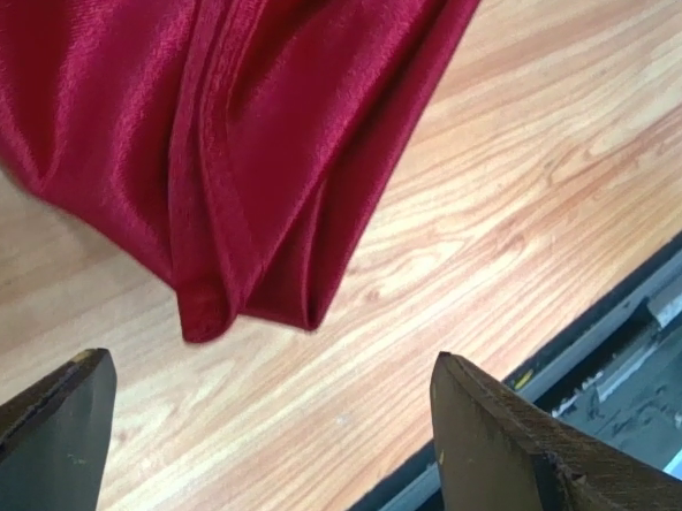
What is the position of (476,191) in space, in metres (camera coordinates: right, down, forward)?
(0.044, -0.021, 0.253)

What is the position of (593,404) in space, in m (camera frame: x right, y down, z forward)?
(0.118, 0.071, 0.363)

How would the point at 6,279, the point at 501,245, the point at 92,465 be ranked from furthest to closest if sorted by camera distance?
the point at 501,245 → the point at 6,279 → the point at 92,465

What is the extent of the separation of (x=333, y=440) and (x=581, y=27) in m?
0.165

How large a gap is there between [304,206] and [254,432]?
86mm

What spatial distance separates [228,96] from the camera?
0.528 ft

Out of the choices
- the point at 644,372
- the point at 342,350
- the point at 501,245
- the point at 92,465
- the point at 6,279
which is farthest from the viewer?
the point at 644,372

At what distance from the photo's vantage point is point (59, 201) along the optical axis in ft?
0.488

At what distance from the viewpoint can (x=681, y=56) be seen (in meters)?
0.325

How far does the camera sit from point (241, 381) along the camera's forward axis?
8.00 inches

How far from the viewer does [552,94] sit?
0.268 metres

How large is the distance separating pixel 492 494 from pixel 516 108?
0.172 metres

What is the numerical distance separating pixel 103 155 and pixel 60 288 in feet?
0.104

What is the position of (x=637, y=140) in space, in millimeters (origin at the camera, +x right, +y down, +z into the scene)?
(121, -47, 321)

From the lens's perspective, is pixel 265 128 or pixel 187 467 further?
pixel 187 467

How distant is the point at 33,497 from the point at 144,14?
9.8cm

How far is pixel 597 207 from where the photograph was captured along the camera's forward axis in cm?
31.4

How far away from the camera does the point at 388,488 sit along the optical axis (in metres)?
0.277

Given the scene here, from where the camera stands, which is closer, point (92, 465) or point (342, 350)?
point (92, 465)

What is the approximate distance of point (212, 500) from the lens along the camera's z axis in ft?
0.685

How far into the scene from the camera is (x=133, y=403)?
0.180 meters
